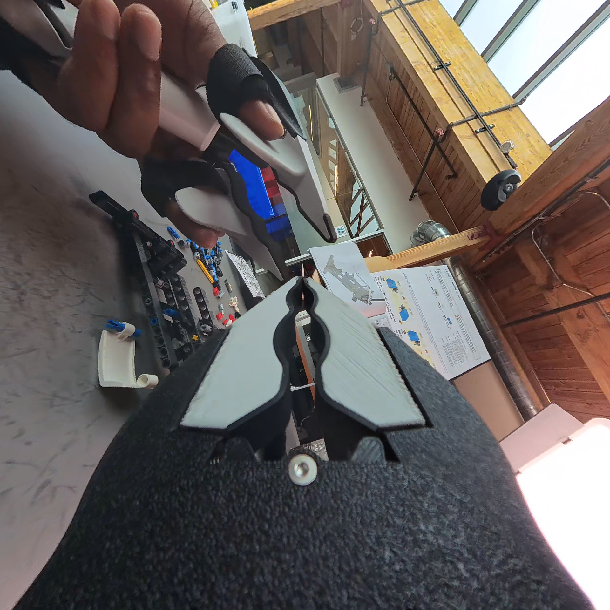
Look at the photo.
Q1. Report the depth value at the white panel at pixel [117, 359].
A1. 0.157 m

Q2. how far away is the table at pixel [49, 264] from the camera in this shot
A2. 0.136 m

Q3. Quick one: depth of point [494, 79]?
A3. 3.380 m

